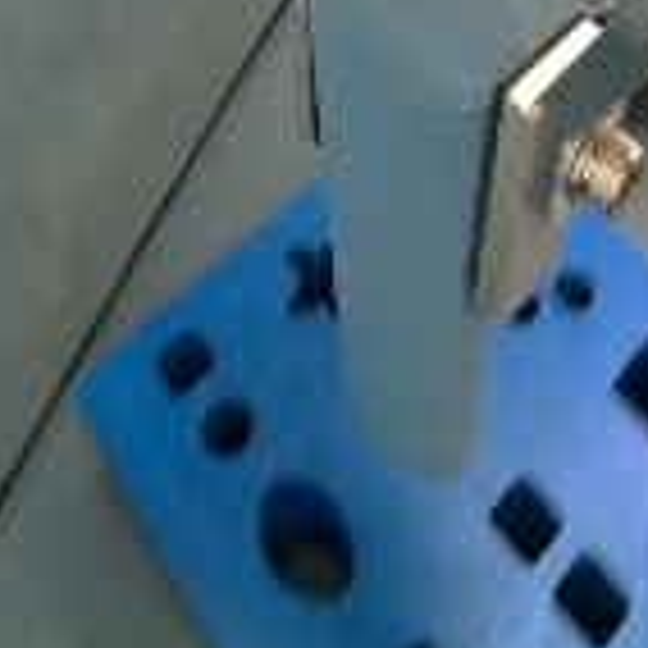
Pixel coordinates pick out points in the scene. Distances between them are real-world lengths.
The vector from pixel (152,216) to pixel (29,221) has a length of 6.9 cm.
The distance from the camera to pixel (367,399) is 17.3 cm.
Looking through the camera, pixel (600,235) is about 33.4 cm away.
Given pixel (152,216) and pixel (253,376), the farther one from the lens is pixel (152,216).
In the comparison between pixel (590,358) and pixel (29,221), the closer to the camera is pixel (590,358).
Pixel (52,403) sits 37.3 cm from the camera.
